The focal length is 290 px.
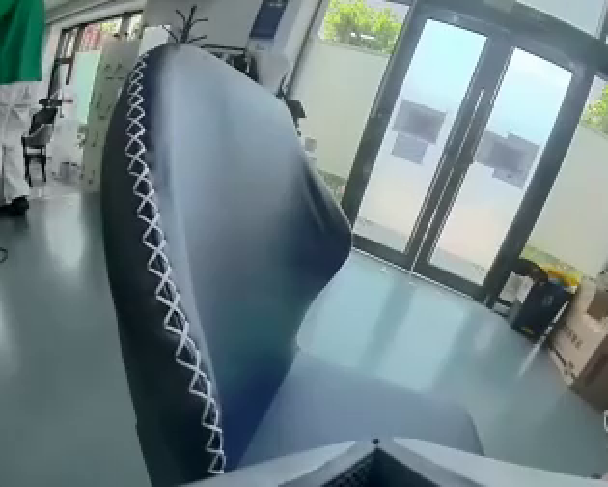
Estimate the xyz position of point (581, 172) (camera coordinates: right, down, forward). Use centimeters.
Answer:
(241.2, -76.6, 189.5)

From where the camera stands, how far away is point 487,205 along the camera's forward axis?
7.670ft

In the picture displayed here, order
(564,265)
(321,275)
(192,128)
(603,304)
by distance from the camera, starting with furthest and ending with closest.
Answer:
(564,265) > (603,304) > (321,275) > (192,128)

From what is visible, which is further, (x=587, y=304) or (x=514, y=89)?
(x=514, y=89)

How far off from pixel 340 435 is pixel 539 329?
2.57 metres

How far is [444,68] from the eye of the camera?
7.688 ft

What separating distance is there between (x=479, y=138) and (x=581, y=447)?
2.51 meters

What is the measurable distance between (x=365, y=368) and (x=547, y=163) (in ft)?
7.89

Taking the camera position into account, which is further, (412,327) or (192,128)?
(412,327)

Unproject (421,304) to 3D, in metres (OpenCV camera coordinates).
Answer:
(0.902, 0.460, 2.087)

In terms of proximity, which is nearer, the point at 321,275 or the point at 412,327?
the point at 321,275

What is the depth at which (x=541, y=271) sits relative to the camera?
189.5cm

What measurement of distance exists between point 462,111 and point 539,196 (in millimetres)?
1043

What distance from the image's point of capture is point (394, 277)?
2.49m

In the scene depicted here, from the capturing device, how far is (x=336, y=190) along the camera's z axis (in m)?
2.97

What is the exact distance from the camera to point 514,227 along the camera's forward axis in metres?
2.22

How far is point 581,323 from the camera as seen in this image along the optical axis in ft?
4.88

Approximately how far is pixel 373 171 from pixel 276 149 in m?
2.60

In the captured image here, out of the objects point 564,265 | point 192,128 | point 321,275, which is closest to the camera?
point 192,128

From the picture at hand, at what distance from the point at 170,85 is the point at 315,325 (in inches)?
57.15

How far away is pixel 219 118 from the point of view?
21.2cm

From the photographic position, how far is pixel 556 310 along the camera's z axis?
6.049 feet

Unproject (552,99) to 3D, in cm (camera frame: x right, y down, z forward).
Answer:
(209.8, -141.6, 194.1)
